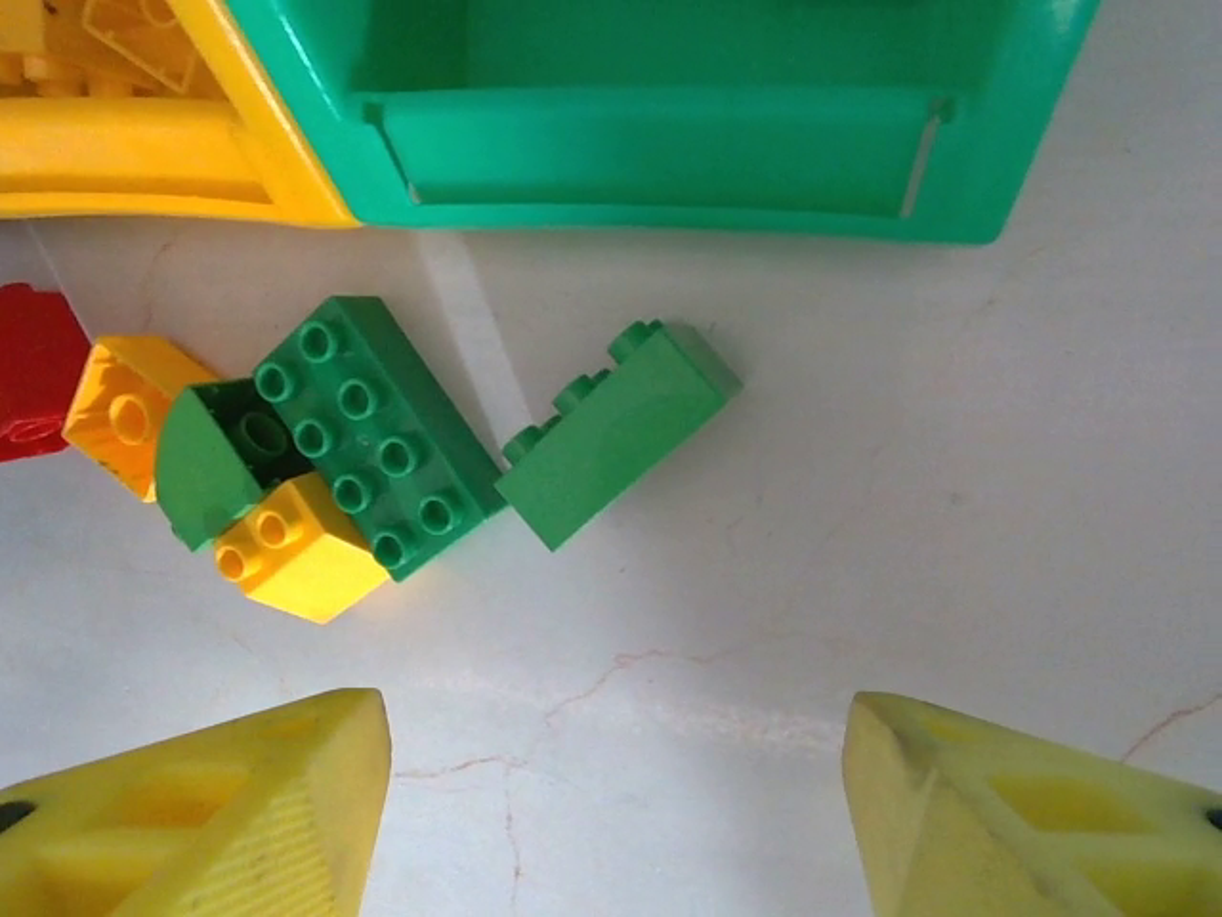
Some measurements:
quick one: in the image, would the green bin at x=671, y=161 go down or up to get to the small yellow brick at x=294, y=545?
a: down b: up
a: down
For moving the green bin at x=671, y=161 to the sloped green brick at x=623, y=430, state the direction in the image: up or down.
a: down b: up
a: down
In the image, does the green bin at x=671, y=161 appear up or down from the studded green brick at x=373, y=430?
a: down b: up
b: up
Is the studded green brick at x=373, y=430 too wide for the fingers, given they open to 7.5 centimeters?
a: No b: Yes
a: No
